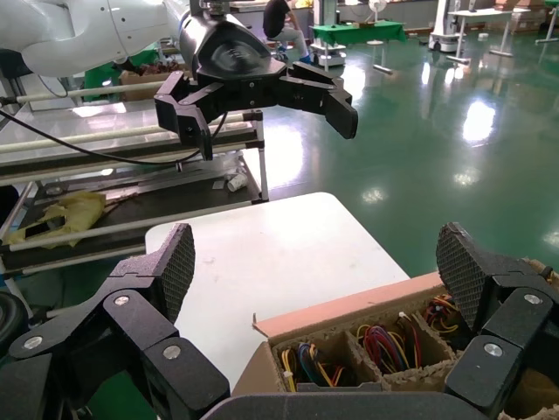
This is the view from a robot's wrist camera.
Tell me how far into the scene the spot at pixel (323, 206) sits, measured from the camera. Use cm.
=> 113.9 centimeters.
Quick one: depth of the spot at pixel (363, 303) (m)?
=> Estimated at 0.468 meters.
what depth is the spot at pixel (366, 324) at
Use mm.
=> Maybe 458 millimeters.
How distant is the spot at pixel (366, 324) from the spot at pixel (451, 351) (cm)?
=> roughly 9.8 centimeters
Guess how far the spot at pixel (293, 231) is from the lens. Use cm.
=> That's 104.4 centimeters.
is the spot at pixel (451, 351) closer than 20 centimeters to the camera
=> No.
